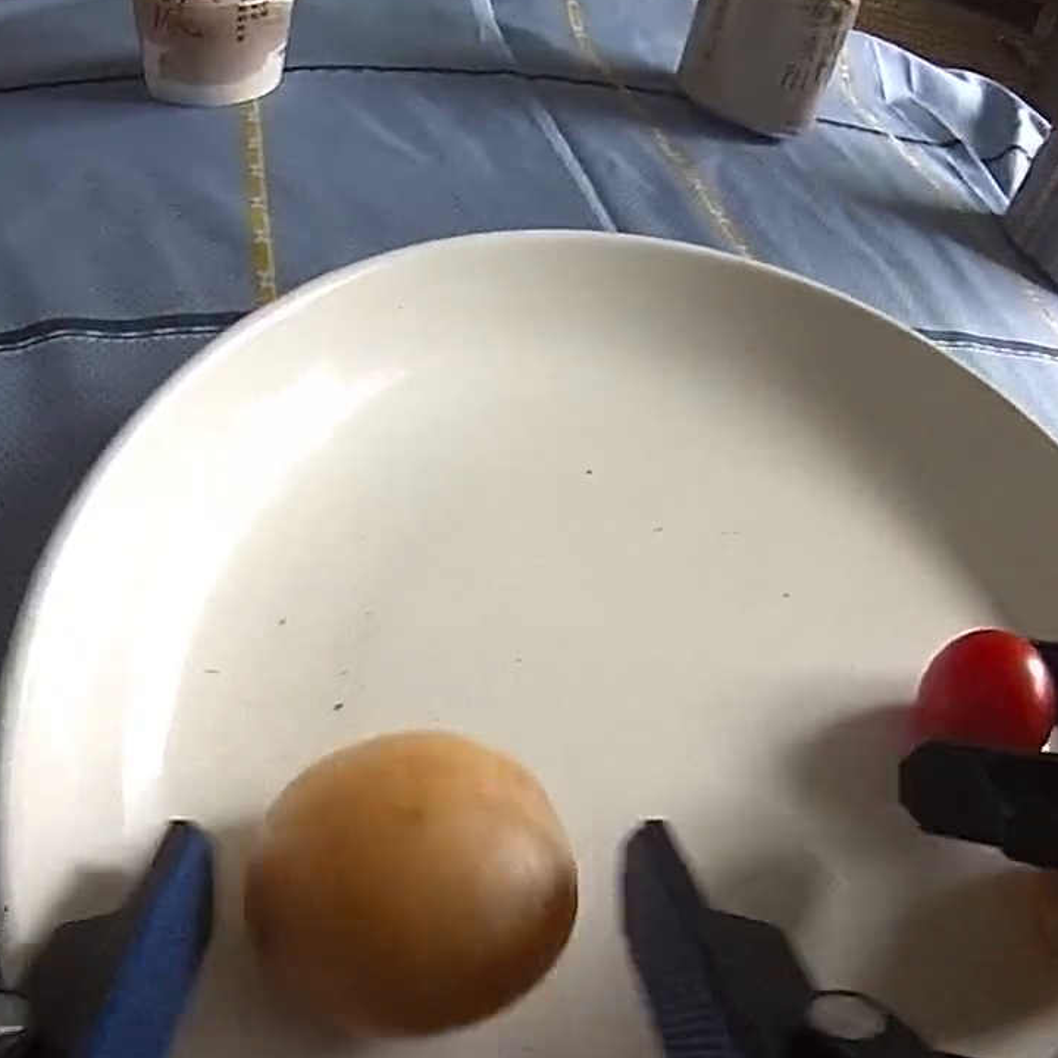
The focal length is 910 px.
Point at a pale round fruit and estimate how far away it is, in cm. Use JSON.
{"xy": [407, 894], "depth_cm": 10.7}
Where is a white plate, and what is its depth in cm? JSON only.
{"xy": [644, 516], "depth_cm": 19.0}
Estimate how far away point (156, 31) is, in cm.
26.1
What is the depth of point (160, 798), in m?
0.14
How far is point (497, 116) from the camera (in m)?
0.30
